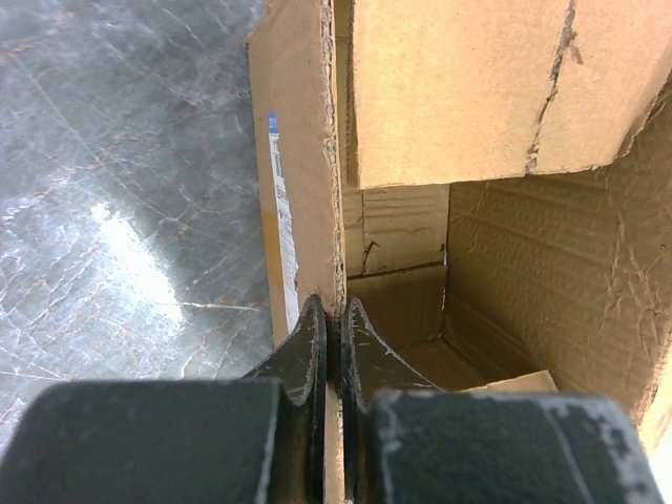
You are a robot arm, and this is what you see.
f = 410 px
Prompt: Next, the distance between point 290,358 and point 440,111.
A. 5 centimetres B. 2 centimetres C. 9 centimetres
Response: C.

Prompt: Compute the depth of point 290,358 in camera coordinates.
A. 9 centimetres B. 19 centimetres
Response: A.

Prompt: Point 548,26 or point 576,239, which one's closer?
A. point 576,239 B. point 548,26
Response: B.

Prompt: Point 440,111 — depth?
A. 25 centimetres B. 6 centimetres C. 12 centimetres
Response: C.

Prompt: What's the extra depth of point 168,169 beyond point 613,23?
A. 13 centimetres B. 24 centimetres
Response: A.

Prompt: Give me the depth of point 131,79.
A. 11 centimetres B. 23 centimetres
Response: B.

